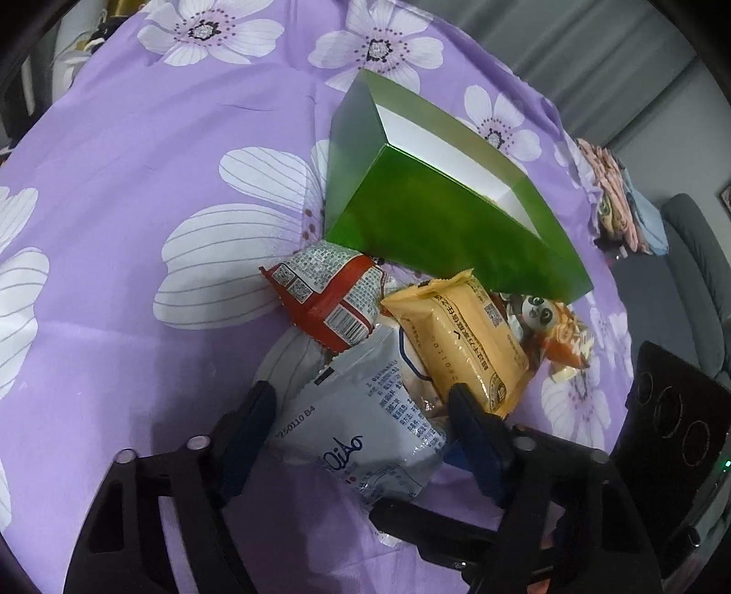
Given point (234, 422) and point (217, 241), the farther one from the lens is point (217, 241).
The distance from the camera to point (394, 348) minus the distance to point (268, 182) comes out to -4.9 cm.
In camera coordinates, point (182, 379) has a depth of 9.5 cm.
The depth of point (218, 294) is 12.0 cm.
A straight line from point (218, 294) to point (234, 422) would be 6.6 cm long.
